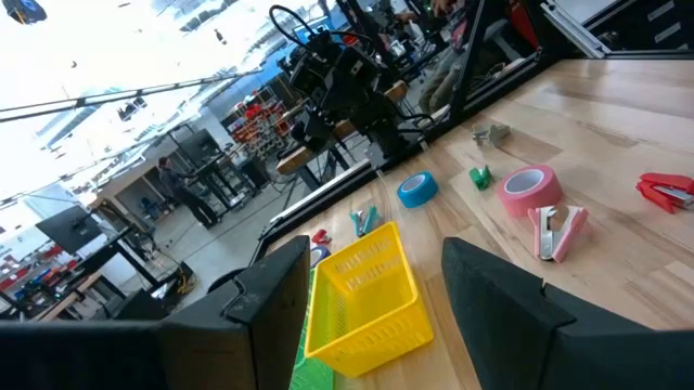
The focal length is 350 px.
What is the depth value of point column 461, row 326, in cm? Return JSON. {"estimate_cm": 9.4}
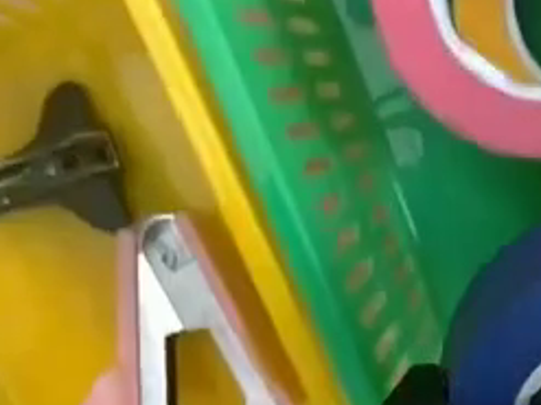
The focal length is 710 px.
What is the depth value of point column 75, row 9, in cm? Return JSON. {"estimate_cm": 17.7}
